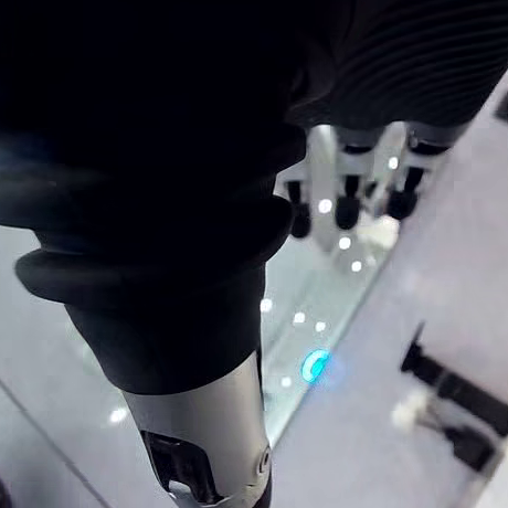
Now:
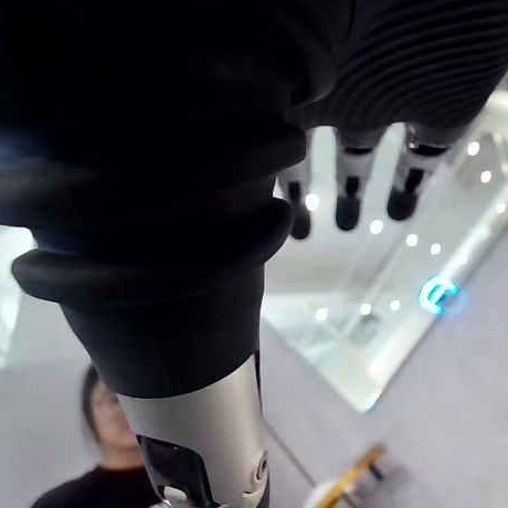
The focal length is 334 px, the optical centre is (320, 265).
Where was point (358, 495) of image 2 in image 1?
out of view
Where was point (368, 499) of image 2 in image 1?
out of view
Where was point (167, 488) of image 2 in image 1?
on the gripper
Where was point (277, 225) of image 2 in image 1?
on the gripper
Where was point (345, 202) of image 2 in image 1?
on the gripper
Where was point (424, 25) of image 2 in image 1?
on the gripper
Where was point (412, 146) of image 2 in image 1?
on the gripper
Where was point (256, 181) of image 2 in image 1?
on the gripper
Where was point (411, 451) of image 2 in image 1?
out of view
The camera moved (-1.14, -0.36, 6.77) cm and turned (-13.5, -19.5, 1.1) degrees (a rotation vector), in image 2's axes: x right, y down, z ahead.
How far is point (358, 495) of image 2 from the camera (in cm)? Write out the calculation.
Same point in image 1: out of view, so can't triangulate
Depth ≈ 66.2 cm
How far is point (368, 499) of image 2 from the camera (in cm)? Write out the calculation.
Same point in image 1: out of view, so can't triangulate
Depth ≈ 66.3 cm
